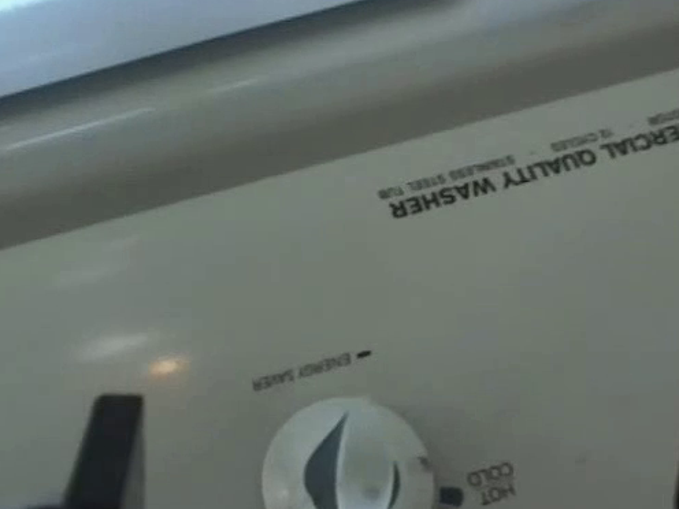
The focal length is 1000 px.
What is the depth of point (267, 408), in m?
0.240
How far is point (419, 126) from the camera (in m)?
0.289
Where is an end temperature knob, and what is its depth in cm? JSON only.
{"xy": [351, 483], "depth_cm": 20.9}
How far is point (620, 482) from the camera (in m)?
0.237
